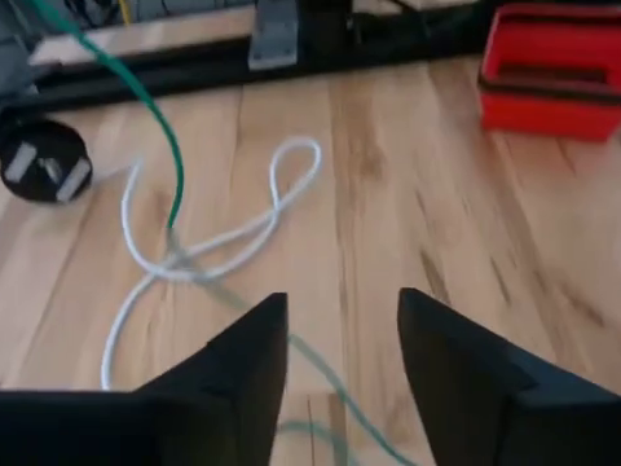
### If the black reel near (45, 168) were picked up and set down at the red box near (567, 71), which way would it have moved across the image: left or right?
right

### As seen in the frame, should the red box near (567, 71) be carried up or down to reach the black reel?
down

